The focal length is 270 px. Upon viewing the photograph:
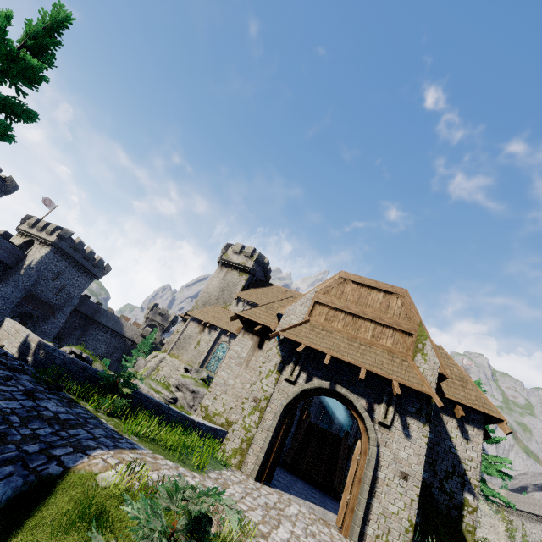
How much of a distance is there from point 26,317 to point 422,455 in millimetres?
55641

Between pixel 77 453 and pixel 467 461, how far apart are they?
1367 centimetres

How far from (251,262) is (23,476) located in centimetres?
4001

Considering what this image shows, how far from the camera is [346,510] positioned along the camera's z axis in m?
8.74

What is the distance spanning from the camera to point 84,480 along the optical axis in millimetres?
4230

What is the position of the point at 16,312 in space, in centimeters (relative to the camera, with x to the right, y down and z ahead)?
(-3827, 630, 4075)

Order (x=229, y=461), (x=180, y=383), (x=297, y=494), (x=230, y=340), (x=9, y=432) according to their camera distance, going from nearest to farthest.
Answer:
(x=9, y=432) < (x=229, y=461) < (x=297, y=494) < (x=180, y=383) < (x=230, y=340)

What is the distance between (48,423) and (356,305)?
1083cm

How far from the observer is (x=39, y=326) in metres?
43.9

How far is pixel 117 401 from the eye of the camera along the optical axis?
7887 mm

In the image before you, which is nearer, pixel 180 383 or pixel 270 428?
pixel 270 428

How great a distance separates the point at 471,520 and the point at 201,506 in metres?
12.3

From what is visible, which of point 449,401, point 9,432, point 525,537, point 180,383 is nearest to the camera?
point 9,432

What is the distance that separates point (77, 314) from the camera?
5112 cm

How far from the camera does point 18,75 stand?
27.3 feet

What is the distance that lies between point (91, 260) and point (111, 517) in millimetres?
54001

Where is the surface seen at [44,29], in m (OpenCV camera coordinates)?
(-7.40, -7.90, 8.85)

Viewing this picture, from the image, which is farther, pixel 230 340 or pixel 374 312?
pixel 230 340

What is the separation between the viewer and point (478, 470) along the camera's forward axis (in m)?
10.8

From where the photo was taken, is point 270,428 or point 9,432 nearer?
point 9,432

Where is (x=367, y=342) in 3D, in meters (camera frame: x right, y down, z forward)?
(3.95, 2.94, 11.13)

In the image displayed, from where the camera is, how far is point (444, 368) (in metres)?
10.2

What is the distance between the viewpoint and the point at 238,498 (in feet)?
21.2
